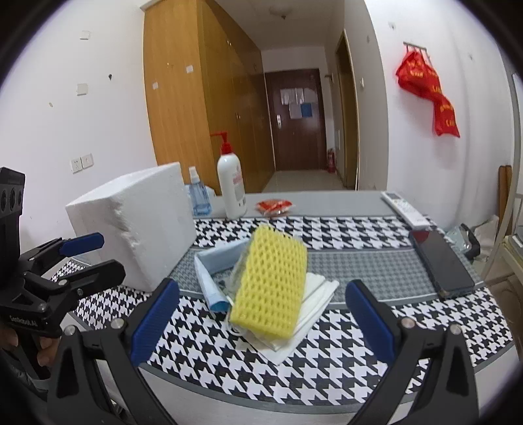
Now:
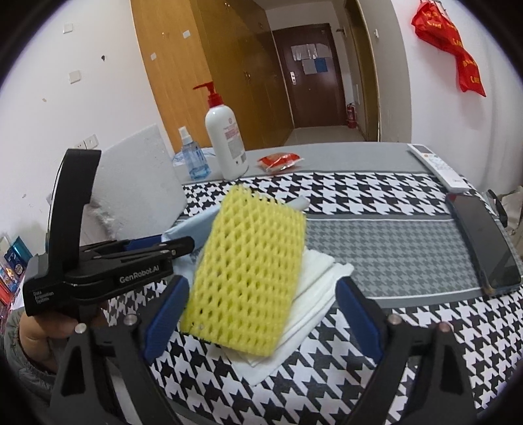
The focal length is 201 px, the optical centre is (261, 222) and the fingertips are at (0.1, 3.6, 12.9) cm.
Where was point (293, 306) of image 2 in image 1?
[300, 308]
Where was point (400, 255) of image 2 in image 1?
[371, 275]
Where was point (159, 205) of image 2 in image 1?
[175, 235]
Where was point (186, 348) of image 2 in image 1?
[216, 345]
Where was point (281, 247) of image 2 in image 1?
[294, 266]
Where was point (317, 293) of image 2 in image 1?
[314, 300]
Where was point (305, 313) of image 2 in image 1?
[308, 313]
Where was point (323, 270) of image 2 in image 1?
[318, 285]
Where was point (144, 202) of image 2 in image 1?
[165, 231]
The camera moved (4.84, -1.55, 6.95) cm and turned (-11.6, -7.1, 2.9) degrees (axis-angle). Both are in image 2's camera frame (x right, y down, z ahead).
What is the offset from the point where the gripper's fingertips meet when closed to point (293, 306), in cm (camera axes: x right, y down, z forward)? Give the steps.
Match in image 1: (300, 308)
Lens distortion: too large to triangulate
Depth by eye: about 14.9 cm
Right of the camera: about 2.5 cm
Down from the camera: about 6.7 cm
Offset = (right, down, depth) - fingertips = (2.5, 6.7, 14.9) - (0.1, 3.6, 12.9) = (2.4, 3.1, 2.0) cm
Would closing now pinch that exact spot? no
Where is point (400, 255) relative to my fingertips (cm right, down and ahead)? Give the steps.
Match in image 1: (371, 275)
Lens distortion: too large to triangulate
Depth by eye: about 16.4 cm
Right of the camera: about 13.8 cm
Down from the camera: about 3.3 cm
Offset = (right, down, depth) - fingertips = (13.8, 3.3, 16.4) - (0.1, 3.6, 12.9) = (13.7, -0.3, 3.5) cm
Would closing now pinch that exact spot? no
